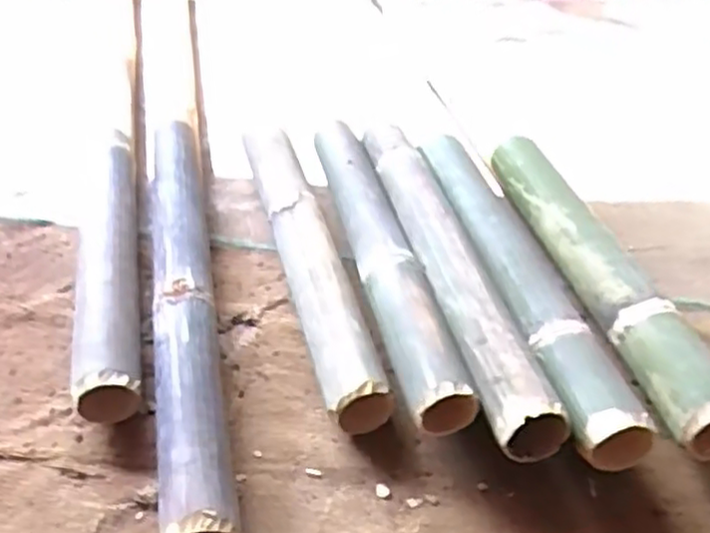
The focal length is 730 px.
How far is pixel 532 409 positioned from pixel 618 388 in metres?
0.088

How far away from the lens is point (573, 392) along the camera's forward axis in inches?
25.75

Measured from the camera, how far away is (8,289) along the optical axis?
2.799 ft

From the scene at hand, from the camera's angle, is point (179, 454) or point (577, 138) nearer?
point (179, 454)

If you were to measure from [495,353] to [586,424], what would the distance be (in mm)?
95

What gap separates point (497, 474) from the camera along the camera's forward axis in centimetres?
66.5

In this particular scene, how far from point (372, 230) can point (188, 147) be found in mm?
358

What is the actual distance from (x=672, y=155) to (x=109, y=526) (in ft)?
3.985

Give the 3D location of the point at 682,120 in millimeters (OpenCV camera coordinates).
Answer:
(617, -276, 1414)

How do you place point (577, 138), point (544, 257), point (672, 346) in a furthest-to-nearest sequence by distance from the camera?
point (577, 138) > point (544, 257) > point (672, 346)

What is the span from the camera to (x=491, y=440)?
0.665 meters

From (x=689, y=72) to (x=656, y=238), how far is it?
0.636 metres

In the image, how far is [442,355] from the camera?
0.657m

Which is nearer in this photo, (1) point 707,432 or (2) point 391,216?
(1) point 707,432

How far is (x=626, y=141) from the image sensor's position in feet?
4.753

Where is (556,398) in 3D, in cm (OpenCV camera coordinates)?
(17.1, 11.2, 63.0)

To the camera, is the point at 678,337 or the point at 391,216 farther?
the point at 391,216

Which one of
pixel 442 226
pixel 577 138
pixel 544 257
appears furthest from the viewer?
pixel 577 138

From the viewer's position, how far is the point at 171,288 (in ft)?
2.509

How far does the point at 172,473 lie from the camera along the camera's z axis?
603 mm

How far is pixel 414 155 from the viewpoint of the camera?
36.00 inches

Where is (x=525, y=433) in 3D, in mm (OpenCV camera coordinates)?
(141, 139, 617)

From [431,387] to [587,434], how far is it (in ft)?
0.443
